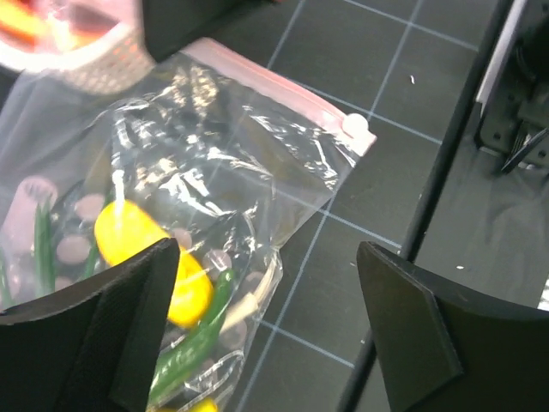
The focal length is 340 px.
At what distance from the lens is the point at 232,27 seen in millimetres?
337

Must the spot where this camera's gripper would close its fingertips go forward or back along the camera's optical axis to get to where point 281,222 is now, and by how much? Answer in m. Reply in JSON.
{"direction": "forward", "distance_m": 0.150}

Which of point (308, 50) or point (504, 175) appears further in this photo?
point (308, 50)

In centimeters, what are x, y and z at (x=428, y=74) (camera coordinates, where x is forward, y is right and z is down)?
(31.9, 14.6, -12.7)

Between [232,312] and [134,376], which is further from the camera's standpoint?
[232,312]

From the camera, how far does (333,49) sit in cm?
32.7

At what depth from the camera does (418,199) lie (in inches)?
11.72

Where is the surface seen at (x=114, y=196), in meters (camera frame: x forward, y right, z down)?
(0.303, -0.145, -0.010)

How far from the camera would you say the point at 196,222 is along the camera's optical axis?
30.2cm

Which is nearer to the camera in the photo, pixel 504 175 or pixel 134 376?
pixel 134 376

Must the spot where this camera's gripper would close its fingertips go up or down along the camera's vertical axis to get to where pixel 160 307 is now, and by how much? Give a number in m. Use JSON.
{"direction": "down", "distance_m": 0.019}

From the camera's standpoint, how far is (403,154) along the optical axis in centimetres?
30.6

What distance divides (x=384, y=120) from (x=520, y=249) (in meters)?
0.160

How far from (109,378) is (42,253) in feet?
0.852

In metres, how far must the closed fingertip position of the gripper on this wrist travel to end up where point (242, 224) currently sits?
0.153

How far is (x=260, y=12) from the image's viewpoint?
0.339m

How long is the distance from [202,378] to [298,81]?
27.9cm

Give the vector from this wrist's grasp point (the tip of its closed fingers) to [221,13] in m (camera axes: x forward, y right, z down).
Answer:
(0.001, -0.021, -0.106)

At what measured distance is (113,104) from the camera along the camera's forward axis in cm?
31.7

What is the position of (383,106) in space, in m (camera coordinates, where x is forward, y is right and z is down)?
(0.315, 0.102, -0.096)

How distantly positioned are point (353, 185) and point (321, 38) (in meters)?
0.152

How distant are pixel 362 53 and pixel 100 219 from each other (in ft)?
0.925

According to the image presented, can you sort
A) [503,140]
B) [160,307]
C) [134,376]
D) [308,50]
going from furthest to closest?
1. [308,50]
2. [503,140]
3. [160,307]
4. [134,376]

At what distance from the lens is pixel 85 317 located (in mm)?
76

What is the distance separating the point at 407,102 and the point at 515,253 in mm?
162

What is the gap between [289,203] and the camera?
0.302 meters

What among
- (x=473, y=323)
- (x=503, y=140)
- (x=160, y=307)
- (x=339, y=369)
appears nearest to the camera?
(x=473, y=323)
